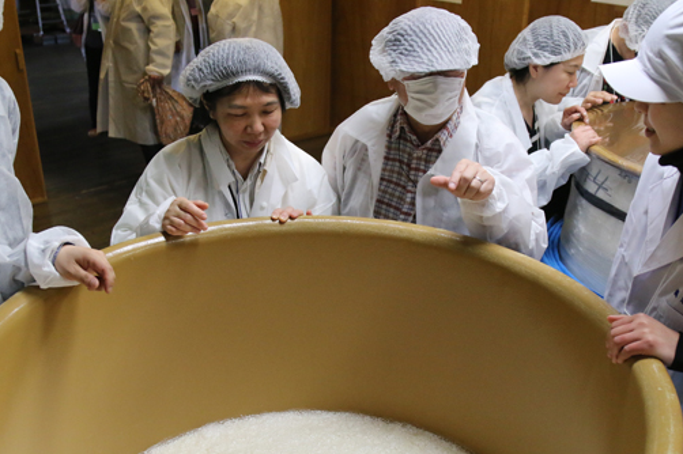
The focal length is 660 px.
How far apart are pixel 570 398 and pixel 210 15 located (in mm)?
3068

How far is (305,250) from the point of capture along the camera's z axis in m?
1.41

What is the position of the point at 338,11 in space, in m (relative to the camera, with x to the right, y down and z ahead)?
(-0.02, -1.39, 4.35)

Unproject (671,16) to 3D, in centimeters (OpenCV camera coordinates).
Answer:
(49, -31, 99)

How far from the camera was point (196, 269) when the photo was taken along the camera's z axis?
136 centimetres

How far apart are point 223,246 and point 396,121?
18.8 inches

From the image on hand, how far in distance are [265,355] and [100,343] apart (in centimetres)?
37

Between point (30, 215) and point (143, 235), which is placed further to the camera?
point (30, 215)

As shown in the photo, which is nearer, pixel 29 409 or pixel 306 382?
pixel 29 409

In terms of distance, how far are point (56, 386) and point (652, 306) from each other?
1.07 m

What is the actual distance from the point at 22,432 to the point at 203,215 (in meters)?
0.51

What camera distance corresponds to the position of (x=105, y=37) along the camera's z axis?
3.58 meters

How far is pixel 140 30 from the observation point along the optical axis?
132 inches

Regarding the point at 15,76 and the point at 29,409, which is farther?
the point at 15,76

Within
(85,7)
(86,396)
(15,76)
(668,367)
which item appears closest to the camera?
(668,367)

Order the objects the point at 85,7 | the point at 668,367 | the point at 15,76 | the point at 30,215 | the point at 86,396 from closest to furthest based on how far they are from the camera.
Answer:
1. the point at 668,367
2. the point at 86,396
3. the point at 30,215
4. the point at 15,76
5. the point at 85,7

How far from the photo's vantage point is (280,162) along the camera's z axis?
4.95 ft

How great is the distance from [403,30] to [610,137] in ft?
3.08

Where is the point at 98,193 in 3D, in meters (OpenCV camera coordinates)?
(-1.32, -0.18, 3.61)

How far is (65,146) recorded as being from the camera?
14.2 feet

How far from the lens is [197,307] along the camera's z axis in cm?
139

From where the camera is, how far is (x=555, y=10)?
3.26 meters

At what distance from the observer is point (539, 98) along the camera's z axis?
2275mm
